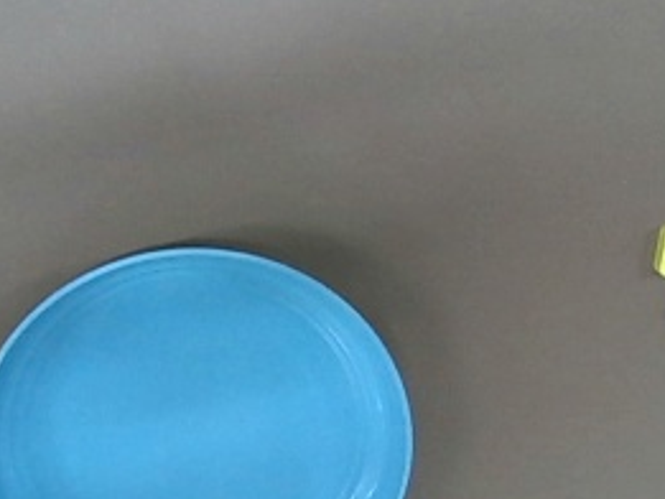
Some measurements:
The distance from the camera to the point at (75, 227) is 16.8 inches.
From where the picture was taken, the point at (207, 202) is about 17.0 inches away.
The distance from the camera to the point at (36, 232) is 16.7 inches.
